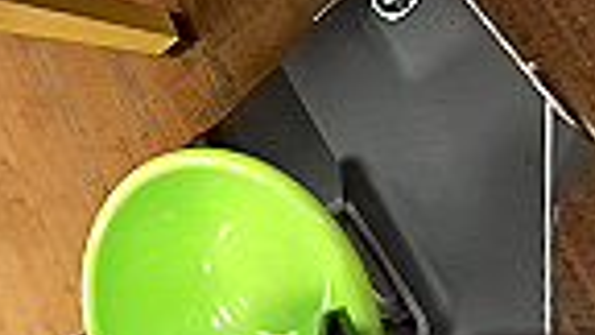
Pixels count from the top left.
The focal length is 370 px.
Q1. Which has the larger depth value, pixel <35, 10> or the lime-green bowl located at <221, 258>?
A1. Pixel <35, 10>.

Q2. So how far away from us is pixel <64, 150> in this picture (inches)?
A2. Approx. 50.8 in.

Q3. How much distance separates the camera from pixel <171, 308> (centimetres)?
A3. Approx. 16.0 cm.

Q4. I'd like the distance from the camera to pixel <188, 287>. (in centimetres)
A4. Approx. 16.4 cm.

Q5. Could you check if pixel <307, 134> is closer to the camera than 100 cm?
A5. Yes.

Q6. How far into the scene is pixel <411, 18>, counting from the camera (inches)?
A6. Approx. 16.3 in.

